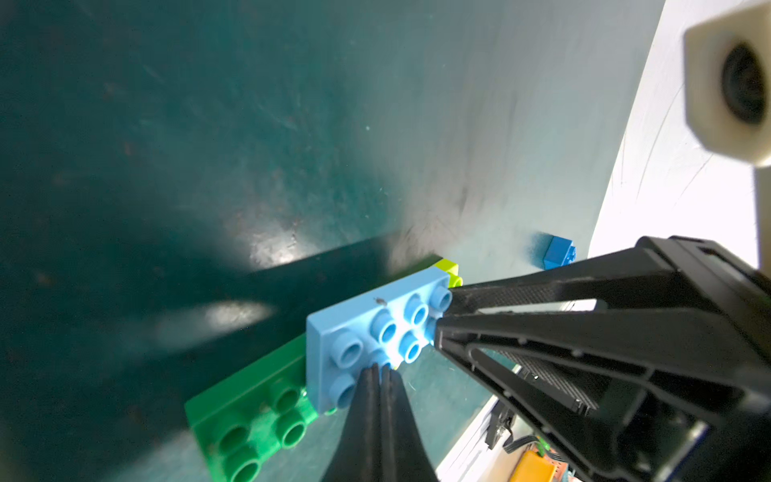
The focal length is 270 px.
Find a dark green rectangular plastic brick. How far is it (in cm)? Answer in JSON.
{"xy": [250, 417], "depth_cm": 7.7}
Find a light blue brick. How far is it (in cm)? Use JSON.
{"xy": [368, 330], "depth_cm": 8.9}
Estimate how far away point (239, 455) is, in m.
0.07
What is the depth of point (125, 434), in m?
0.07
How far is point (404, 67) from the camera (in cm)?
9.6
